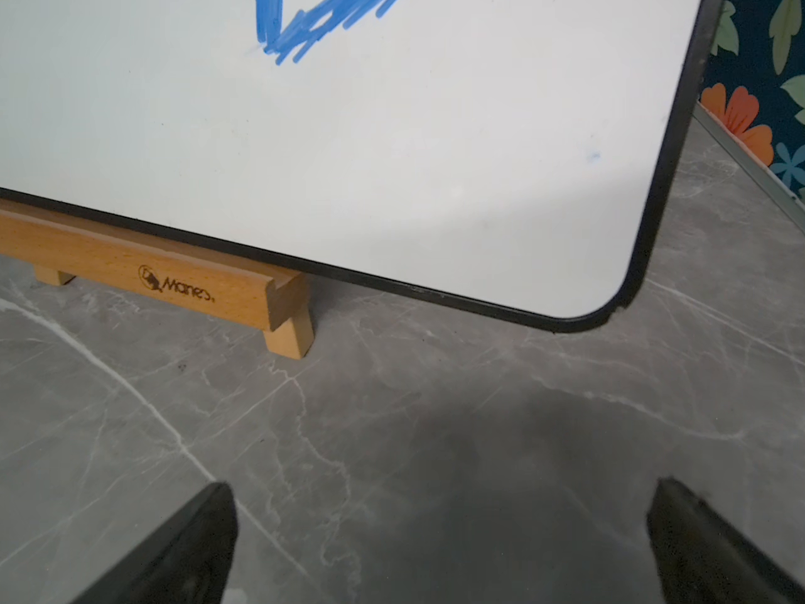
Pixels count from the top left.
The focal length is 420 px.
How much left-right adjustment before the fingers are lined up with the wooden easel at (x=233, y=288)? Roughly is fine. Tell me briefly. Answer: Maybe 3 inches left.
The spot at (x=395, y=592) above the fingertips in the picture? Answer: No.
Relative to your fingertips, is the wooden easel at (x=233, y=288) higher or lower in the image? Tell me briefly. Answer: The wooden easel at (x=233, y=288) is higher in the image.
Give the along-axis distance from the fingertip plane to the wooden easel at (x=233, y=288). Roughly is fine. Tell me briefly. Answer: 3 inches.
